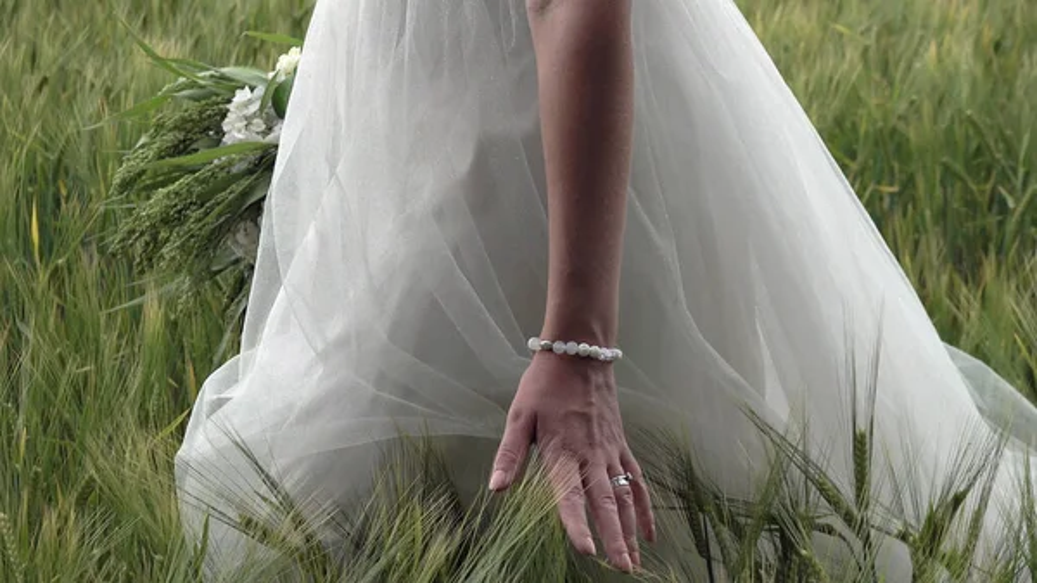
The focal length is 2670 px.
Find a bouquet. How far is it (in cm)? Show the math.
Position in the image: (203, 175)
Endpoints: (175, 310), (248, 33)
Size in pixels = √((248 − 175)² + (310 − 33)²) = 286 px
Actual size ≈ 28.4 cm
Distance from the camera = focal length × actual size ÷ size in pixels = 2670 × 28.4 ÷ 286 = 265.1 cm
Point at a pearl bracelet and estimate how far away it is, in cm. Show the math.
Position in the image: (574, 350)
Endpoints: (528, 343), (621, 355)
Size in pixels = √((621 − 528)² + (355 − 343)²) = 94 px
Actual size ≈ 6.8 cm
Distance from the camera = focal length × actual size ÷ size in pixels = 2670 × 6.8 ÷ 94 = 193.1 cm
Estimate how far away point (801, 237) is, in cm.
223.2
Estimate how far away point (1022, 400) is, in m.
2.489
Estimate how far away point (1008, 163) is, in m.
3.202
